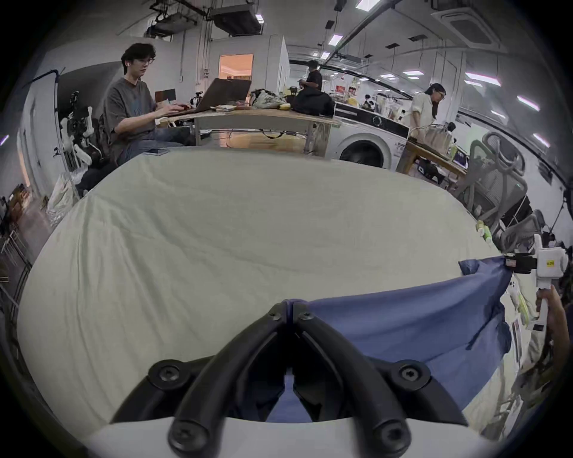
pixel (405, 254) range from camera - 32.3 centimetres
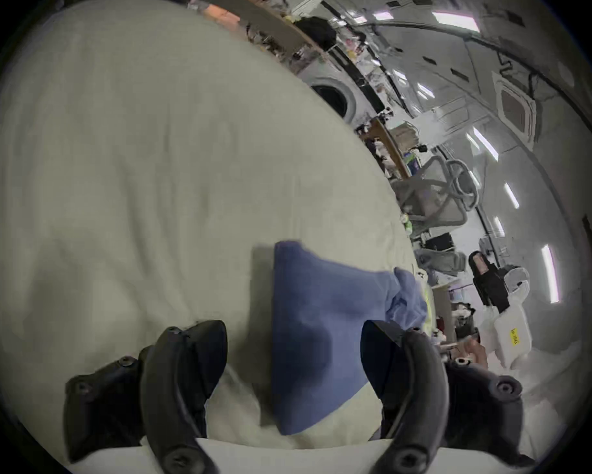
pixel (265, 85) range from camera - 26.5 centimetres
